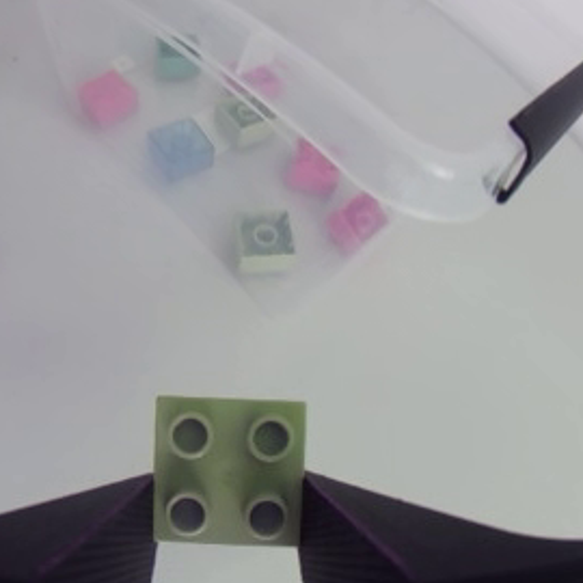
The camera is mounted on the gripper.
- is the lime brick at (234, 467) over 1.4 cm wide
(Y/N)
- Y
- For the black latch at (545, 109) and the lime brick at (234, 467), whose distance to the camera is larger?
- the black latch
- How far are the lime brick at (234, 467) and the black latch at (545, 109) from each other in centimeters? No need to be exact.
- ~14 cm
